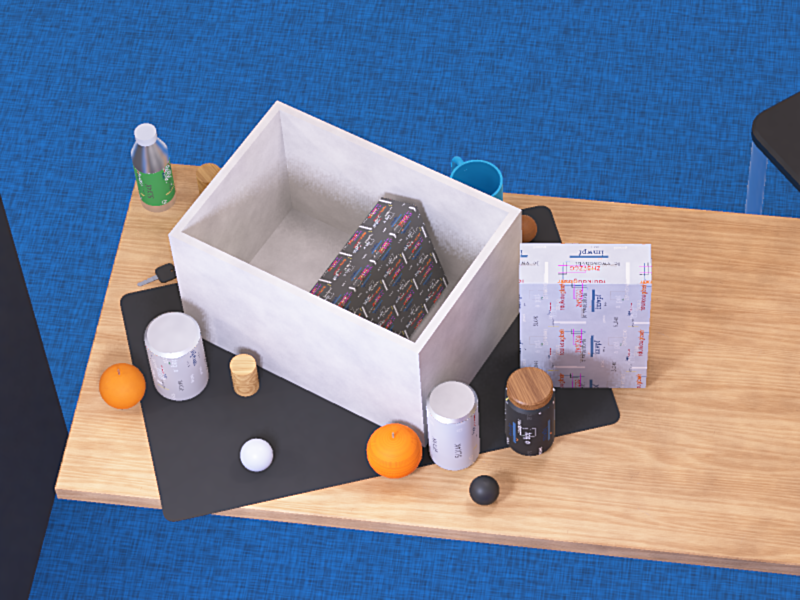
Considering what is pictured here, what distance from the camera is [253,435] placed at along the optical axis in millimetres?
3372

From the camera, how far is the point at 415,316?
134.98 inches

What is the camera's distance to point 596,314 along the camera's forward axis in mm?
3252

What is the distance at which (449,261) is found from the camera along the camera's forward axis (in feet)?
11.362

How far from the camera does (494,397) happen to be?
3.389 meters

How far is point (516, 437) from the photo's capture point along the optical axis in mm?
3299

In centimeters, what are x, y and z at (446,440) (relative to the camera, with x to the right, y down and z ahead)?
(6.0, 18.1, 326.2)

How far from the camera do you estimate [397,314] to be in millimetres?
3392

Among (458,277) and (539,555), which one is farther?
(539,555)

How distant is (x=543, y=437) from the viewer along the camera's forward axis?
3297 millimetres

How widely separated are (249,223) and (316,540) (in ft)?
2.924

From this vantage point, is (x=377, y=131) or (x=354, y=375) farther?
(x=377, y=131)

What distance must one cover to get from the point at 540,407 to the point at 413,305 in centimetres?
27.3

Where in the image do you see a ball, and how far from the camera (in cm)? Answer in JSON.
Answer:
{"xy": [484, 490], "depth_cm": 326.4}

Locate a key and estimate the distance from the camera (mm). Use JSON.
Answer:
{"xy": [161, 274], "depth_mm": 3531}

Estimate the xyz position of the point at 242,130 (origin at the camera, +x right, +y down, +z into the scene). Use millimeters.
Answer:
(-294, -317, 4731)

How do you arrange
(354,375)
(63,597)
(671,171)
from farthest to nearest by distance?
(671,171)
(63,597)
(354,375)

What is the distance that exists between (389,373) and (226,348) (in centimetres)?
30.1

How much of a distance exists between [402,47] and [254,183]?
4.739 feet
